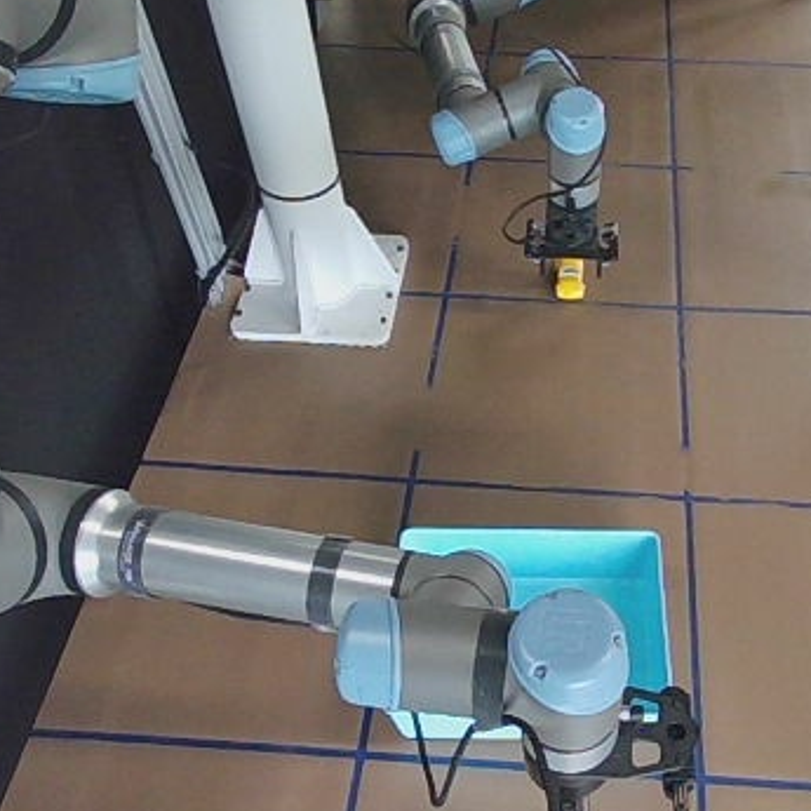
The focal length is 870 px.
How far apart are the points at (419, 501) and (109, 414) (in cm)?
54.1
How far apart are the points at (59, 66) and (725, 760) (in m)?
0.928
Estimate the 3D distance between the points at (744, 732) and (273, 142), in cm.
100.4
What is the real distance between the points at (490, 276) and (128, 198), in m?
0.587
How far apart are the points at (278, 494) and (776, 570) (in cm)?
70.4
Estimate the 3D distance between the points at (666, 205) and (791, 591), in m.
0.830
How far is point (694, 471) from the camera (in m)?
1.265
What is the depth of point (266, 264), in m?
1.455
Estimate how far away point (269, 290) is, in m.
1.460
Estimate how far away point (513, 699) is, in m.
0.561
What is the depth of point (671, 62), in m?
1.938
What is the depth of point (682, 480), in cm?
126.1
